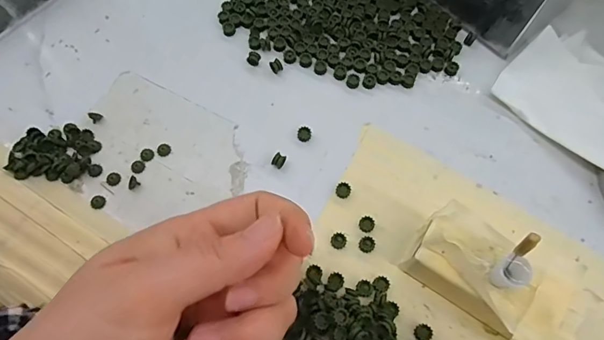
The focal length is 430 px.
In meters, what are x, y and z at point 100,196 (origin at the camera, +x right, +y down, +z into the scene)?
(-0.119, 0.016, 0.255)

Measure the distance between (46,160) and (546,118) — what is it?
30.8cm

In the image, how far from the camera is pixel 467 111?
28.1 centimetres

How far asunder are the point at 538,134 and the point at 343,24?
0.147 meters

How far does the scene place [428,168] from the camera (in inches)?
10.43

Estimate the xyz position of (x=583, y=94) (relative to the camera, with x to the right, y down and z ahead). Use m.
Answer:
(0.177, -0.048, 0.272)

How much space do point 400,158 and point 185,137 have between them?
0.136 meters

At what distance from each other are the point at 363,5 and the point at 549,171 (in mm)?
166

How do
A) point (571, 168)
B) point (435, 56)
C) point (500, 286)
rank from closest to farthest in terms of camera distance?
point (500, 286) < point (571, 168) < point (435, 56)

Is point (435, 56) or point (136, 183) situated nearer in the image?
point (136, 183)

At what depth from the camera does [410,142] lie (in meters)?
0.272

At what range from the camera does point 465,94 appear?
286 millimetres

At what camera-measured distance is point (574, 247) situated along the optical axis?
24.6 cm

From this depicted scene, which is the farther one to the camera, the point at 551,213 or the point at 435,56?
the point at 435,56

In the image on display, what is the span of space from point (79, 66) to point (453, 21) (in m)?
0.259

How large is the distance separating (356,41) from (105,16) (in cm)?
17.9

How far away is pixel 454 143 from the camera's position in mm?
271

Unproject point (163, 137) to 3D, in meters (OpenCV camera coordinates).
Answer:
(-0.088, -0.020, 0.272)

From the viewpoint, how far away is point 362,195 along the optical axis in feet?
0.844

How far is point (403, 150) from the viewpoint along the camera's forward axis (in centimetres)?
27.0

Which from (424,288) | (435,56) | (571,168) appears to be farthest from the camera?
(435,56)

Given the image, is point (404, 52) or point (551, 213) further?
point (404, 52)

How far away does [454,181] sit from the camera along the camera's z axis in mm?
262
